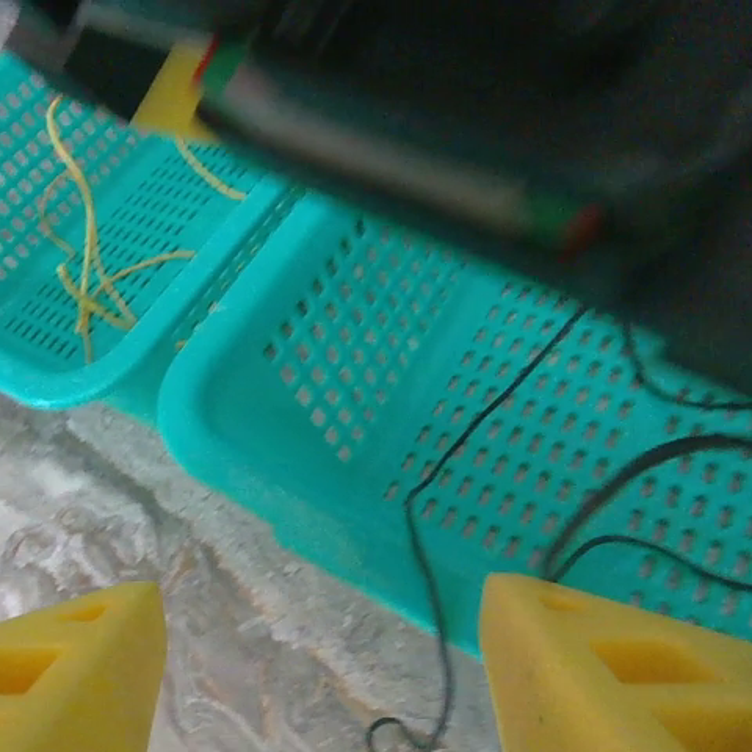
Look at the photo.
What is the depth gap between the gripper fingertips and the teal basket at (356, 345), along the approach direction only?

16.3 centimeters

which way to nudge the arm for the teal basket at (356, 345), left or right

right

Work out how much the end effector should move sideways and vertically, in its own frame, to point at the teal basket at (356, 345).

right 1.6 centimeters, then down 2.3 centimeters

